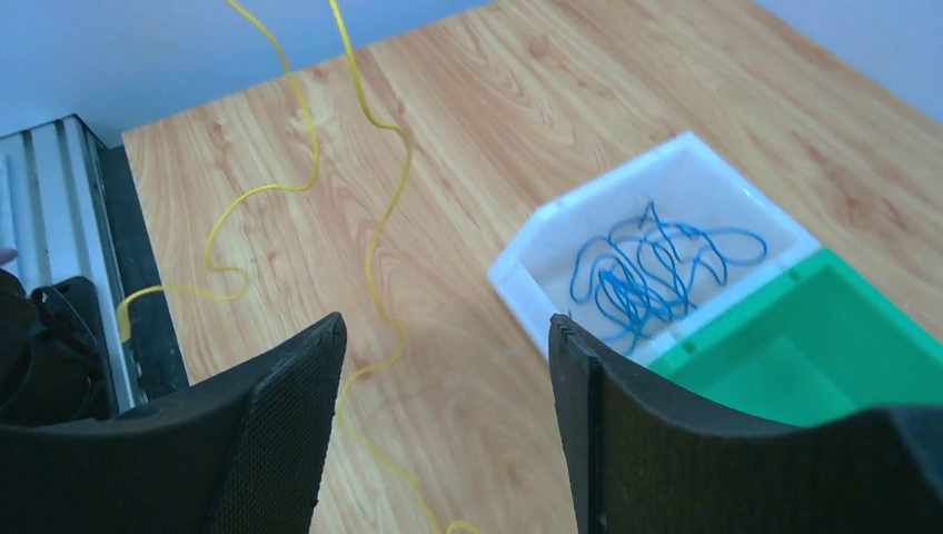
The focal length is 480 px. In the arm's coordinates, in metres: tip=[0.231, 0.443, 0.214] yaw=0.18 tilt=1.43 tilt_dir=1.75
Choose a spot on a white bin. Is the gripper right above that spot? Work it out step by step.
White bin: at (523, 283)
Where the gripper would land: (459, 454)
Gap right in the picture ≈ 0.043 m
Gap up in the picture ≈ 0.105 m
Picture right, in the arm's axes = (cos(yaw), sin(yaw)) = (cos(0.18), sin(0.18)) = (0.984, 0.179)
Picture up, in the arm's axes = (-sin(yaw), cos(yaw)) = (-0.179, 0.984)
Move = gap right · picture right + gap up · picture up = 0.043 · (0.984, 0.179) + 0.105 · (-0.179, 0.984) = (0.024, 0.111) m
Target = tip + move = (0.231, 0.443) + (0.024, 0.111) = (0.255, 0.554) m
Length of the move = √(0.024² + 0.111²) = 0.114 m
Lined up (within 0.02 m)? 0.114 ≥ 0.02, so no
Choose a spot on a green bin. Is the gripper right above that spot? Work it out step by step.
Green bin: at (845, 334)
Where the gripper would land: (459, 454)
Gap right in the picture ≈ 0.251 m
Gap up in the picture ≈ 0.064 m
Picture right, in the arm's axes = (cos(yaw), sin(yaw)) = (cos(0.18), sin(0.18)) = (0.984, 0.179)
Picture up, in the arm's axes = (-sin(yaw), cos(yaw)) = (-0.179, 0.984)
Move = gap right · picture right + gap up · picture up = 0.251 · (0.984, 0.179) + 0.064 · (-0.179, 0.984) = (0.236, 0.108) m
Target = tip + move = (0.231, 0.443) + (0.236, 0.108) = (0.467, 0.551) m
Length of the move = √(0.236² + 0.108²) = 0.260 m
Lined up (within 0.02 m)? 0.260 ≥ 0.02, so no
